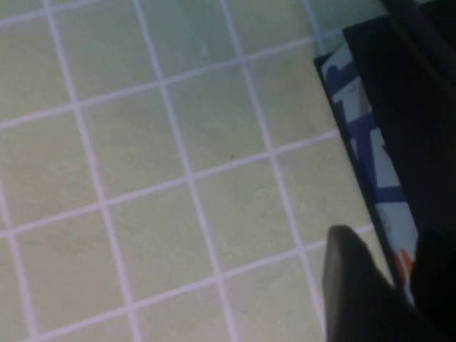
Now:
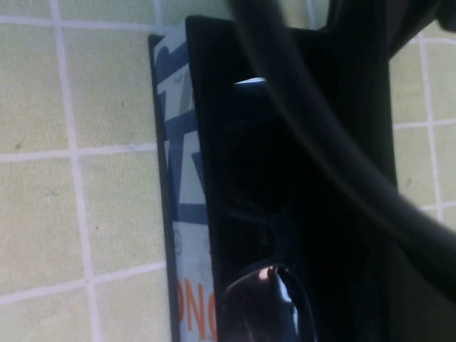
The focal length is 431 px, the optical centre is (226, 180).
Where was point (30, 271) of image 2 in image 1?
[257, 246]
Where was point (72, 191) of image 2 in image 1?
[275, 182]
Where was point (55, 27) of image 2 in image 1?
[241, 62]
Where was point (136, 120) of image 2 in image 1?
[313, 117]
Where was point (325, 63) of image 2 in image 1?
out of view
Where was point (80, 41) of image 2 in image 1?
[260, 67]
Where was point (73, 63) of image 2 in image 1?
[258, 85]
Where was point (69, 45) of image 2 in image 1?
[253, 72]
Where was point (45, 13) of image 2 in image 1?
[232, 53]
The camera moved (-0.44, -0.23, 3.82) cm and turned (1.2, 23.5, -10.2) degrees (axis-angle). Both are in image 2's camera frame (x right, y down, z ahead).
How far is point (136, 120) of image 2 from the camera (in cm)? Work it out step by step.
In image 1: (313, 117)
Lens distortion: small
Without the rotation = (313, 117) rotated by (-1.2, -23.5, 10.2) degrees = (144, 127)
Shift in x = 144 - 136 = 8 px, too small to triangulate
Depth by eye ~ 17.5 cm
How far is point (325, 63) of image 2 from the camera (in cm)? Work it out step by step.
In image 1: out of view, so can't triangulate
Depth by eye ~ 16.5 cm
